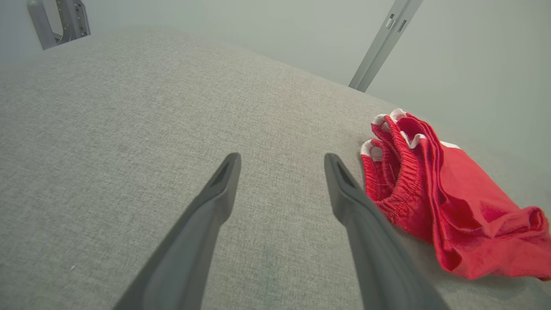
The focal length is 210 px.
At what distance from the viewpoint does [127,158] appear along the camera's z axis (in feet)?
0.536

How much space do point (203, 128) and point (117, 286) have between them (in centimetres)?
13.7

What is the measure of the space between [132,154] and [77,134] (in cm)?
4.9

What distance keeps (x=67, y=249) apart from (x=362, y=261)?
16.1 cm

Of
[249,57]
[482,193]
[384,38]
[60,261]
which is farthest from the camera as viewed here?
[384,38]

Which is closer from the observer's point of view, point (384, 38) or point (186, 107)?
point (186, 107)

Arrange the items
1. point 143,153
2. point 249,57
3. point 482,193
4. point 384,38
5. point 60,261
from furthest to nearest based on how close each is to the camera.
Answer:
point 384,38
point 249,57
point 482,193
point 143,153
point 60,261

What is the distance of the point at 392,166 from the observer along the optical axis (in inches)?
8.10

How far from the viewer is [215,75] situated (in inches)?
11.27

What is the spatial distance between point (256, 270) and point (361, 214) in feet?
0.327

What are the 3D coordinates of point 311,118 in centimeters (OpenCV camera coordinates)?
(4.6, -3.8, 27.5)

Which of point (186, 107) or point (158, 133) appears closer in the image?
point (158, 133)

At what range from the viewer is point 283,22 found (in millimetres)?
644

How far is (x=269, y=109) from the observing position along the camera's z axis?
26.2cm

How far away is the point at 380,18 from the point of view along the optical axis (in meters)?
0.602

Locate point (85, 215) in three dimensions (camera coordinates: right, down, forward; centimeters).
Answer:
(-12.3, 4.4, 13.0)

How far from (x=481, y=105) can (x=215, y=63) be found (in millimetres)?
905

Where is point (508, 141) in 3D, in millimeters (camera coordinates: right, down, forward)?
(896, -22, 771)

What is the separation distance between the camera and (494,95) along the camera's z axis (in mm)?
683

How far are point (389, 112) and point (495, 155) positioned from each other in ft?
0.816

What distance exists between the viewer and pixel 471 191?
19.0cm

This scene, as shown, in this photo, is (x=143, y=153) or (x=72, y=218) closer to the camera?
(x=72, y=218)

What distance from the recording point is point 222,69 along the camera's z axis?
0.306 meters
